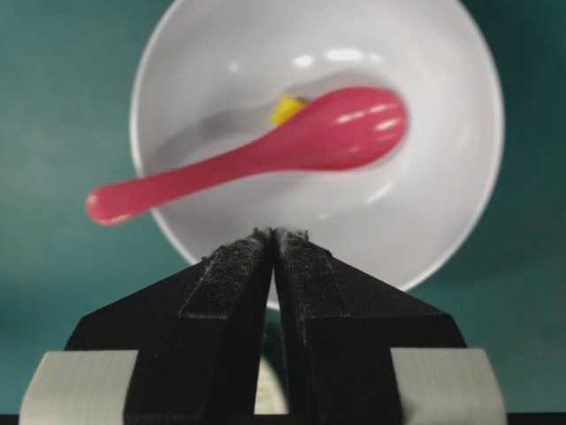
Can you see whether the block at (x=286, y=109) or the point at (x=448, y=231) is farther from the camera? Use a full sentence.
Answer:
Comparing the point at (x=448, y=231) and the block at (x=286, y=109), the more distant object is the block at (x=286, y=109).
